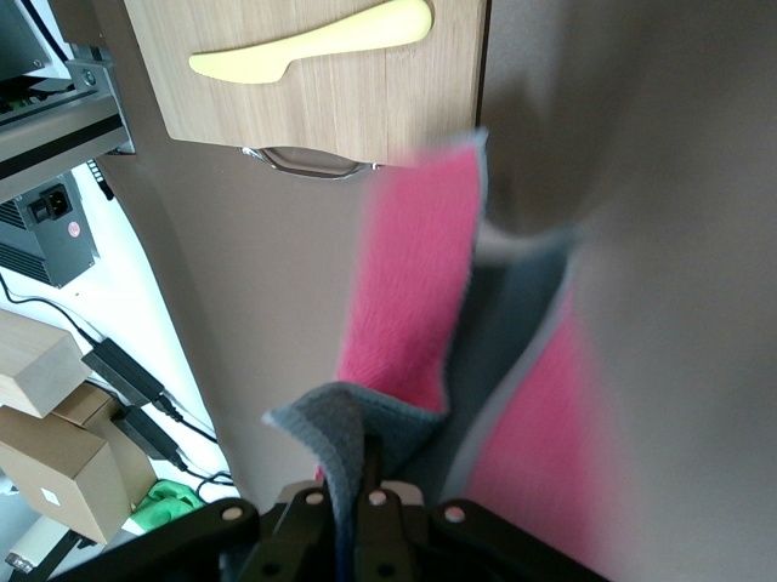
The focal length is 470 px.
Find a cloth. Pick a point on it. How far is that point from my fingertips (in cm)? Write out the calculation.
Where the fingertips would meet: at (360, 463), depth: about 16.4 cm
Cloth: at (171, 500), depth: about 89.6 cm
Ahead = object depth - fingertip depth = 89.6 - 16.4 = 73.2 cm
Right of the fingertips: about -41.2 cm
Down from the fingertips: about 34.0 cm
Total distance = sqrt(ahead^2 + right^2 + down^2) = sqrt(73.2^2 + (-41.2)^2 + 34.0^2) = 90.6 cm
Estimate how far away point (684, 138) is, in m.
0.261
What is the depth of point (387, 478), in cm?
15.8
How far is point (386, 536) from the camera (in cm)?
9.9
